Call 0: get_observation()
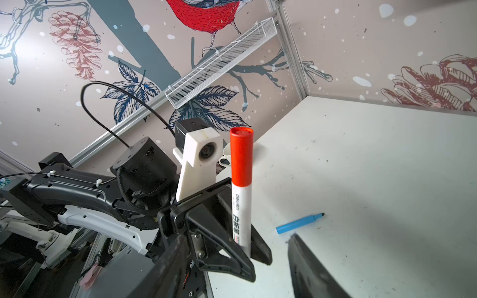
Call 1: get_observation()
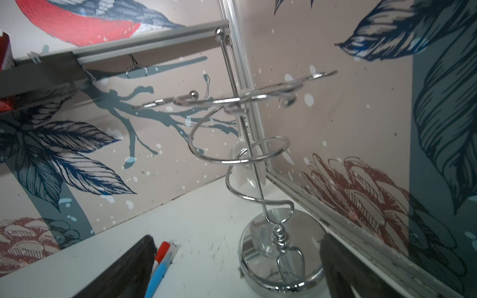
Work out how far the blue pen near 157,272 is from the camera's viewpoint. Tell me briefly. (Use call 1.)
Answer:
I'd say 28.6 cm.
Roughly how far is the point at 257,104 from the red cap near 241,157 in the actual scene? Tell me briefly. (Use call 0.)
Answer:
It comes to 71.0 cm.
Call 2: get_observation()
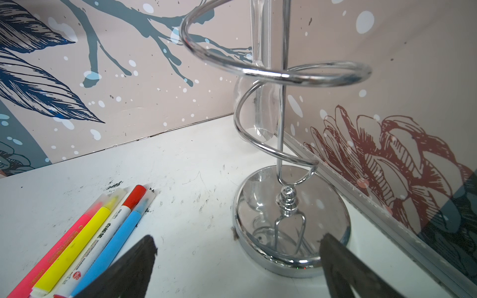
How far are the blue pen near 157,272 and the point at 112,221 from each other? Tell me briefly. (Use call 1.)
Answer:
33.4 cm
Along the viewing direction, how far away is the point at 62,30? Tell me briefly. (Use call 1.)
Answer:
Close to 40.3 cm.
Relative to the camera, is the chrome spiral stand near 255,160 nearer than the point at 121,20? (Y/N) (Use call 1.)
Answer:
Y
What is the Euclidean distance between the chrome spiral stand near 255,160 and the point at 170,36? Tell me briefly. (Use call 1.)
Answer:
About 43.6 cm apart.
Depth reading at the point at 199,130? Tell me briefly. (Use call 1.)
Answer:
55.5 cm or so.
